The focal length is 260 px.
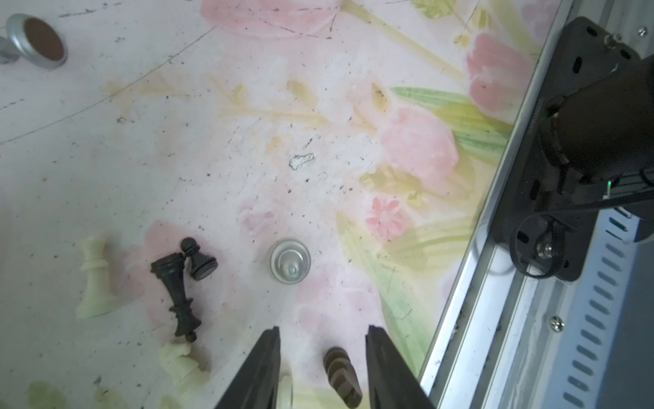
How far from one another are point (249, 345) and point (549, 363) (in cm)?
21.0

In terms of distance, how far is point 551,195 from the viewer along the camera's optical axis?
18.4cm

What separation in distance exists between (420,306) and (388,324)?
2.6cm

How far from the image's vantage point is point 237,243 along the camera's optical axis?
16.4 centimetres

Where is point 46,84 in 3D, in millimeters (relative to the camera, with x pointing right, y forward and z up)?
(-172, 154, 69)

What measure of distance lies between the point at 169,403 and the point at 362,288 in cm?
13.0

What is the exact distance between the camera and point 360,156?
183mm

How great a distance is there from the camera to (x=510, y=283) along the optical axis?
19.2 centimetres

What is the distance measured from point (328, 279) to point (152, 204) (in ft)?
0.390

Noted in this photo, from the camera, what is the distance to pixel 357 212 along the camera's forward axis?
17.9cm

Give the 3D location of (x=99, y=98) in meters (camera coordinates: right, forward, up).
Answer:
(-0.143, 0.158, 0.062)

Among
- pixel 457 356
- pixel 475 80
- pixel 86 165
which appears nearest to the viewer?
pixel 86 165

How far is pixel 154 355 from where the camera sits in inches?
5.93

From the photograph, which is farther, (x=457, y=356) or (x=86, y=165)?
(x=457, y=356)

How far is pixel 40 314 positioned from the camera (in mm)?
143

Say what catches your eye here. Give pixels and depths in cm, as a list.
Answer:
- black pawn [198, 259]: 15.1 cm
- aluminium rail [478, 293]: 18.8 cm

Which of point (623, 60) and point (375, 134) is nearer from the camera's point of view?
point (375, 134)

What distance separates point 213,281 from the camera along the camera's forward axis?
0.523 feet
